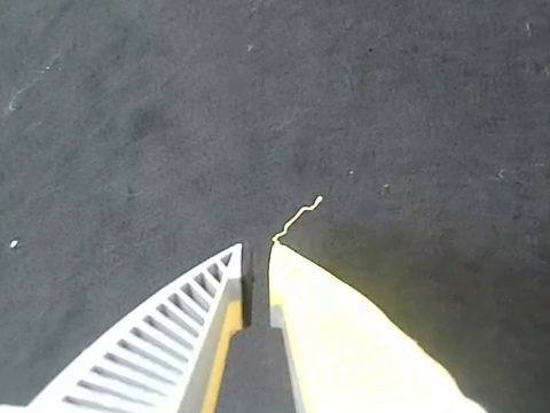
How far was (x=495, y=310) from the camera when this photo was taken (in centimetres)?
13.8

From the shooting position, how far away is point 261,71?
16.7 centimetres

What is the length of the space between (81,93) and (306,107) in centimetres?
8.2

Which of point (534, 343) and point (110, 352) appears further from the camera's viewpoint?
point (534, 343)

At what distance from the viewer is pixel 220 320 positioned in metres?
0.108

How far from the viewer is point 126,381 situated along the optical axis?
0.290ft

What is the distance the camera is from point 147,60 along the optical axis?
0.179 metres

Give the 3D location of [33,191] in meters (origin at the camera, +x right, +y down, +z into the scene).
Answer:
(-0.084, -0.005, 0.181)

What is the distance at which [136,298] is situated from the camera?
16.4cm

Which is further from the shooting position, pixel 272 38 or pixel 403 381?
pixel 272 38

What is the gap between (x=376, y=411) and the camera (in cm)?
8.0

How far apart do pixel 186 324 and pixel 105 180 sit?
0.089m

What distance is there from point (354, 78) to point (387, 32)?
1.8 centimetres

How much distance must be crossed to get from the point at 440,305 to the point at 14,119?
0.519 feet

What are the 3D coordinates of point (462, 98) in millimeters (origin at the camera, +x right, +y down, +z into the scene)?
(54, -31, 150)

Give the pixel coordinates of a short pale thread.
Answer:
(296, 217)

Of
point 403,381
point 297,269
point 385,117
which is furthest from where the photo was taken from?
point 385,117

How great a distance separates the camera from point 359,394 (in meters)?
0.085
